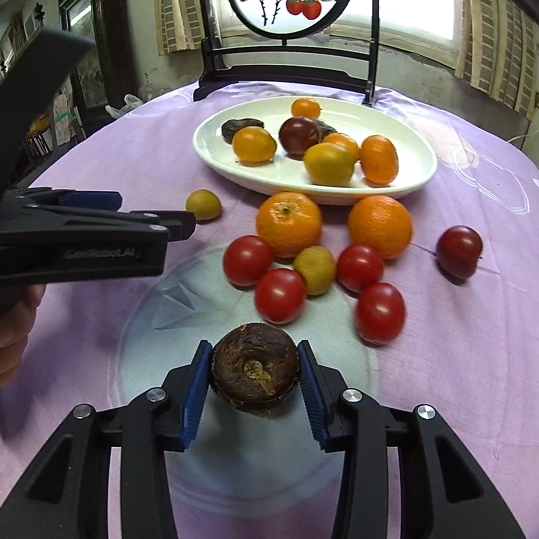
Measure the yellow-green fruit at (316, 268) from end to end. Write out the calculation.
Real size ≈ 2.7 cm
Edges: (305, 248), (329, 289)
Apparent size = √((329 - 305)² + (289 - 248)²) = 48 px
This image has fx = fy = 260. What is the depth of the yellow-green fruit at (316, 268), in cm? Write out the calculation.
Distance = focal length · real size / apparent size = 260 · 2.7 / 48 = 14.6 cm
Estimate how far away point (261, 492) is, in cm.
9.3
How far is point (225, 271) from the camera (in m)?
0.153
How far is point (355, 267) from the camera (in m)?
0.137
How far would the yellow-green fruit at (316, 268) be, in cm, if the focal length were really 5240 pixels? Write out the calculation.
Distance = focal length · real size / apparent size = 5240 · 2.7 / 48 = 294.8 cm
